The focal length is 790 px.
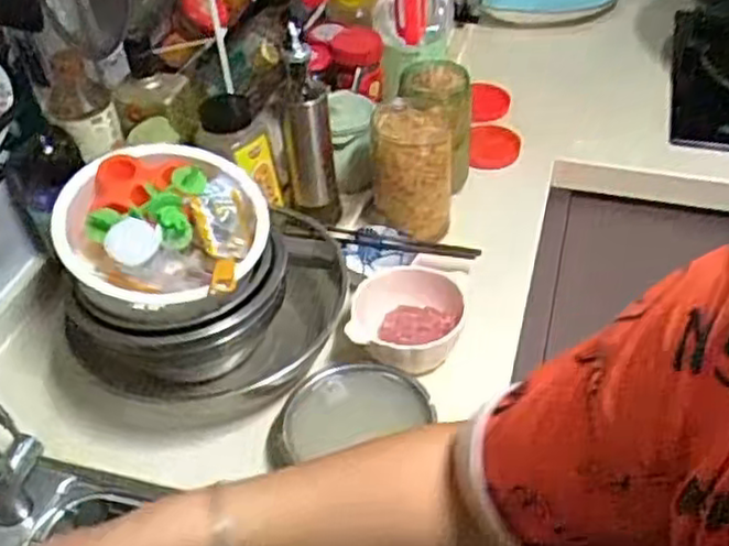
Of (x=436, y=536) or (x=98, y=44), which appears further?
(x=98, y=44)

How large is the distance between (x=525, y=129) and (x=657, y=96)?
0.308 metres

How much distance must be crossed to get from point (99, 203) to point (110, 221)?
5.2 centimetres

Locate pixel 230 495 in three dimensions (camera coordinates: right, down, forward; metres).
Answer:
(-0.085, 0.142, 0.505)

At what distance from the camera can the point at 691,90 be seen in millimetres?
1261

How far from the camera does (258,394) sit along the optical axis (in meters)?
0.813

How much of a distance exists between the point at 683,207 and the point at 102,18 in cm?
83.4

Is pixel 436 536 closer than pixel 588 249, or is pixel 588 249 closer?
pixel 436 536

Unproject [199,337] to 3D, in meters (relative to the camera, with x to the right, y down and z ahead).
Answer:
(-0.162, 0.063, 0.777)

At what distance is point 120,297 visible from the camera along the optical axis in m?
0.751

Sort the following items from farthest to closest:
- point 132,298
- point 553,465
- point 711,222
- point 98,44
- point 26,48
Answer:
point 711,222, point 98,44, point 26,48, point 132,298, point 553,465

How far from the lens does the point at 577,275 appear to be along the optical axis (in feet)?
4.030

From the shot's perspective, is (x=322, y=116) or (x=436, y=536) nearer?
(x=436, y=536)

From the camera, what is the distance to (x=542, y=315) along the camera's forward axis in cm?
126.6

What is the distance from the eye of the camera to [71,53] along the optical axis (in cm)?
88.9

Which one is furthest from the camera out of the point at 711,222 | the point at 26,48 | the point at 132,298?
the point at 711,222

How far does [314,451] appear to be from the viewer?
81.4 cm

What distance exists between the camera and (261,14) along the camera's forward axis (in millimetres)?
1067

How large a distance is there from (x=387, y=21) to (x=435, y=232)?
0.406 metres

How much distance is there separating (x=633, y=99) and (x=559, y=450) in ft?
3.776

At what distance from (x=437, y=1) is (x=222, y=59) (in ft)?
1.215

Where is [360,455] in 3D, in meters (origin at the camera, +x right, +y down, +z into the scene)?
(-0.002, 0.116, 0.504)

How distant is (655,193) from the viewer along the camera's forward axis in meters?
1.140
